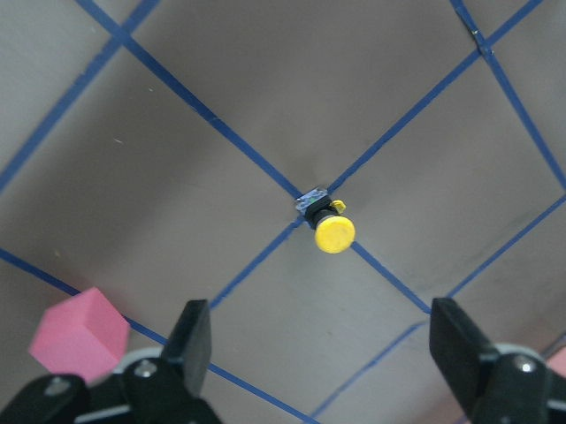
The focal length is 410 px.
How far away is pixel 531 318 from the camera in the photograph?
1.996 ft

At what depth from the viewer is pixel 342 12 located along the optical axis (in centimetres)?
36.4

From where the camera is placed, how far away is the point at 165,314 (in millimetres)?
470

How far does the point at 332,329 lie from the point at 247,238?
0.180 meters

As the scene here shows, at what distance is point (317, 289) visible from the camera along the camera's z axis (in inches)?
19.64

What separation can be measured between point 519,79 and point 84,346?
20.09 inches

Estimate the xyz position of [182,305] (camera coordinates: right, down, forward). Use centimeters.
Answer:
(-12.2, 10.7, 46.9)

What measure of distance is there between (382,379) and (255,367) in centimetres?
19.4

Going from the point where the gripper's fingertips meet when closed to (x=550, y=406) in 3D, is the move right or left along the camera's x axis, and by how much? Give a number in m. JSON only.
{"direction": "right", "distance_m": 0.047}

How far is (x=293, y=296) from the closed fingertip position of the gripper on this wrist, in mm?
343

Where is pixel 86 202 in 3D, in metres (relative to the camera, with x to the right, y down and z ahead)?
(-0.194, -0.007, 0.394)

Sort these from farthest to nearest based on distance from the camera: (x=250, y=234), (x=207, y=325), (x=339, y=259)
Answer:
(x=339, y=259)
(x=250, y=234)
(x=207, y=325)

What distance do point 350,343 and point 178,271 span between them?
0.253 metres

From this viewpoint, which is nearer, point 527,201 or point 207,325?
point 207,325

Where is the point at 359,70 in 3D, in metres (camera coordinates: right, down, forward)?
(0.066, -0.133, 0.390)

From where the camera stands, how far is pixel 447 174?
0.464m

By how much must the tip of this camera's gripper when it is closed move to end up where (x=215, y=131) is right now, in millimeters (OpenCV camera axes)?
(-82, -113, 229)

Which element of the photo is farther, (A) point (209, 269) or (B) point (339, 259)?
(B) point (339, 259)

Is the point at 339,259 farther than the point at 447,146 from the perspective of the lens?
Yes

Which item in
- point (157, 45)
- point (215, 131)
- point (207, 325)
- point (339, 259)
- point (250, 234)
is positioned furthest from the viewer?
point (339, 259)

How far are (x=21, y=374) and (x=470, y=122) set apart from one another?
22.39 inches

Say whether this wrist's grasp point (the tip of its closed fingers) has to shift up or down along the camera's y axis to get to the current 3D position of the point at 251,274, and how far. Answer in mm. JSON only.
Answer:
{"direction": "down", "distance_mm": 34}

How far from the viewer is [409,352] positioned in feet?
1.918

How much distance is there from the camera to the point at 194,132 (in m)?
0.385

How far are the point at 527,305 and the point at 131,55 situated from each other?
1.962 ft

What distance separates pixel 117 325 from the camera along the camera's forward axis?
44.1 cm

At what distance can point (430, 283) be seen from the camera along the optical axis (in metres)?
0.534
